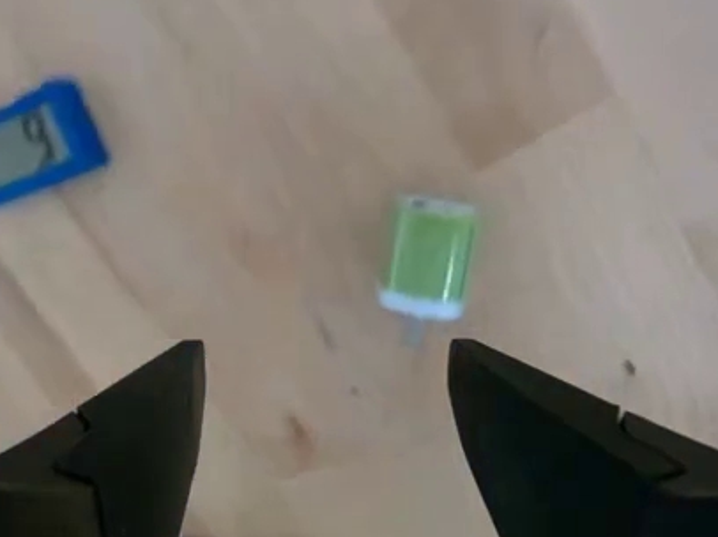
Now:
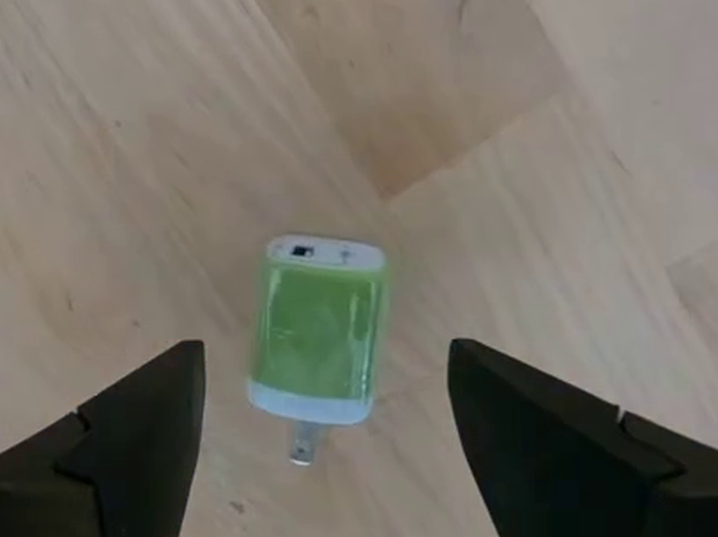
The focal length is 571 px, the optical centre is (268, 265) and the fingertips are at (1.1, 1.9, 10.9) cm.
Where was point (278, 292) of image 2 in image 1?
[404, 227]
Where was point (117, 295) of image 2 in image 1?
[283, 232]
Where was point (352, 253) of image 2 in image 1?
[452, 207]
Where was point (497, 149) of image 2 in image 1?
[558, 138]
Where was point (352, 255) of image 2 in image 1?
[452, 208]
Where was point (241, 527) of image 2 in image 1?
[357, 406]
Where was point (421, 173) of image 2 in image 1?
[502, 155]
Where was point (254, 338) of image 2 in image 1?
[385, 259]
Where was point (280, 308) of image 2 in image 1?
[404, 239]
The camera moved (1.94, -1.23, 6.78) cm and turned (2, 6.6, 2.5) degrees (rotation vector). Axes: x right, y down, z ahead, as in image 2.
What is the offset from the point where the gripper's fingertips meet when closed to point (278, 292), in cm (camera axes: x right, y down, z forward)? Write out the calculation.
Match in image 1: (404, 227)
Lens distortion: small
Corrected for the turn = (404, 227) rotated by (-2, -6.6, -2.5) degrees = (335, 243)
Disparity in x = 335 − 278 = 57 px
Pixels from centre = 335 − 268 = 67 px
Depth = (focal length × move right − pixels from centre × move ahead) / disparity = (571 × 1.94 − 67 × 6.78) / 57 = (1107.74 − 454.26) / 57 = 653.48 / 57 = 11.5 cm
Right of the camera = (x − centre x) × depth / focal length = (278 − 268) × 11.5 / 571 = 0.2 cm
Down from the camera = (y − centre y) × depth / focal length = (292 − 265) × 11.5 / 571 = 0.5 cm
Offset = (right, down, depth) − fingertips = (0.2, 0.5, 11.5) − (1.1, 1.9, 10.9) = (-0.9, -1.4, 0.6) cm
Would the fingertips close on that exact spot? maybe
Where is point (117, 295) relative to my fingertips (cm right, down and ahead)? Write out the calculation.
Match in image 1: (283, 232)
Lens distortion: small
Corrected for the turn = (283, 232) rotated by (-2, -6.6, -2.5) degrees = (216, 253)
Disparity in x = 216 − 117 = 99 px
Pixels from centre = 216 − 268 = -52 px
Depth = (focal length × move right − pixels from centre × move ahead) / disparity = (571 × 1.94 − (-52) × 6.78) / 99 = (1107.74 − (-352.56)) / 99 = 1460.3 / 99 = 14.8 cm
Right of the camera = (x − centre x) × depth / focal length = (117 − 268) × 14.8 / 571 = -3.9 cm
Down from the camera = (y − centre y) × depth / focal length = (295 − 265) × 14.8 / 571 = 0.8 cm
Offset = (right, down, depth) − fingertips = (-3.9, 0.8, 14.8) − (1.1, 1.9, 10.9) = (-5.0, -1.1, 3.9) cm
Would the fingertips close on that exact spot? no
